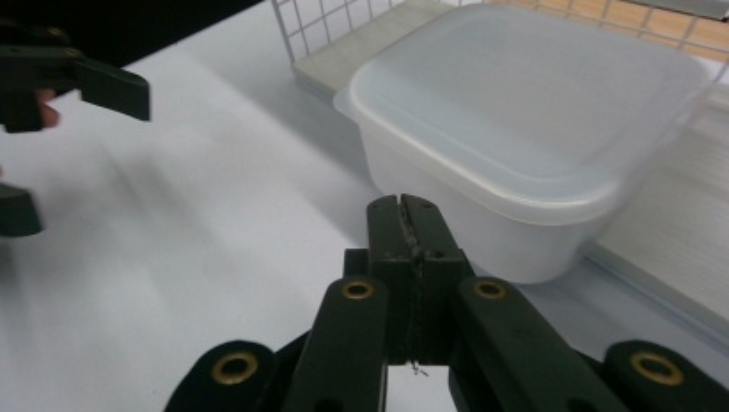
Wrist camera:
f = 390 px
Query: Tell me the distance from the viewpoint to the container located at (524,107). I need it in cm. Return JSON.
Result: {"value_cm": 16}
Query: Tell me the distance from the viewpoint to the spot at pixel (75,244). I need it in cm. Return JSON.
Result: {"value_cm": 25}
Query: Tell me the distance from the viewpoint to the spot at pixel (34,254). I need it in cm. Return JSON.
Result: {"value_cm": 25}
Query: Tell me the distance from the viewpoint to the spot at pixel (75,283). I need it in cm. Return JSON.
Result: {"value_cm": 23}
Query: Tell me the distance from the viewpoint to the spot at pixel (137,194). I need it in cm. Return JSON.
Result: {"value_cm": 28}
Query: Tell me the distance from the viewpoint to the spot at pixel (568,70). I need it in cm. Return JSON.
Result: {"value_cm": 17}
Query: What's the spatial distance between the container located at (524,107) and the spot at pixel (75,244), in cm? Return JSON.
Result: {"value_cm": 28}
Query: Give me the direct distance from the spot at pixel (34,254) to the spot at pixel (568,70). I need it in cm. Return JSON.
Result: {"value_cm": 33}
